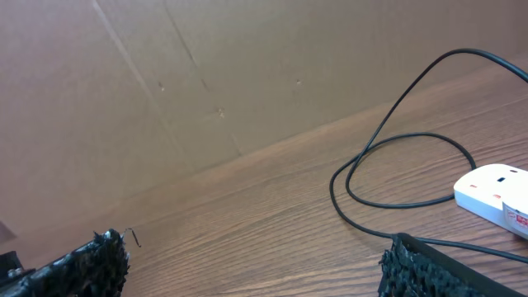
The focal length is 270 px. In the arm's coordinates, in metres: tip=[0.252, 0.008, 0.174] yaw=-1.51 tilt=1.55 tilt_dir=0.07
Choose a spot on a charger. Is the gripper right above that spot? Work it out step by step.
Charger: pixel (490, 189)
Going straight down, the gripper lands: below the picture
Error right in the picture: about 0.178 m
Error up in the picture: about 0.151 m
Picture right, in the arm's axes = (cos(yaw), sin(yaw)) = (cos(-1.51), sin(-1.51)) = (0.061, -0.998)
Picture up, in the arm's axes = (-sin(yaw), cos(yaw)) = (0.998, 0.061)
Move = error right * picture right + error up * picture up = 0.178 * (0.061, -0.998) + 0.151 * (0.998, 0.061) = (0.162, -0.168) m
Goal = tip + move = (0.252, 0.008) + (0.162, -0.168) = (0.414, -0.160) m
Length of the move = sqrt(0.162^2 + (-0.168)^2) = 0.233 m
Lined up (within 0.02 m)? 0.233 >= 0.02, so no
